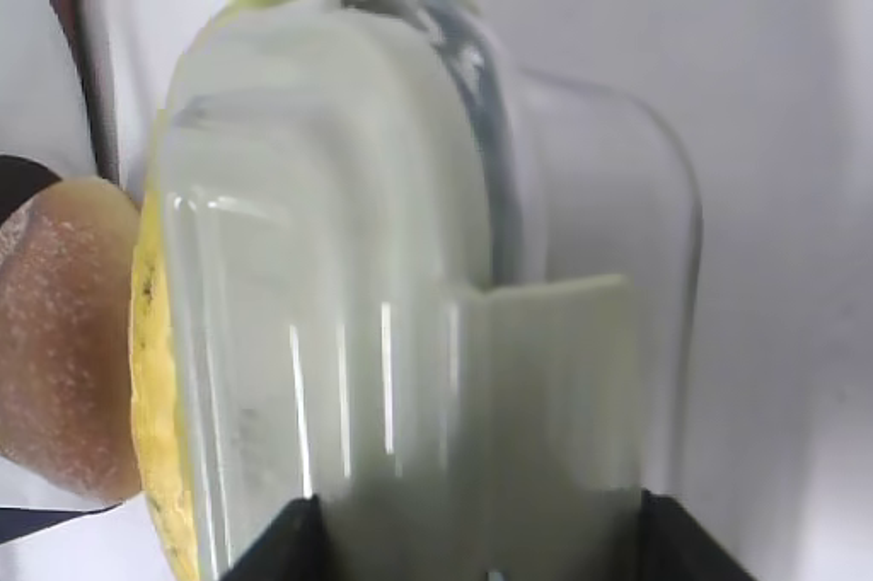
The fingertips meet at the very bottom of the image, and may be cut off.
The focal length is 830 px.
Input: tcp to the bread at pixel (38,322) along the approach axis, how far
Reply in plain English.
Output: 14.2 cm in the pointing direction.
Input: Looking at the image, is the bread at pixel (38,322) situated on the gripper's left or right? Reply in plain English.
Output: Left, that's it.
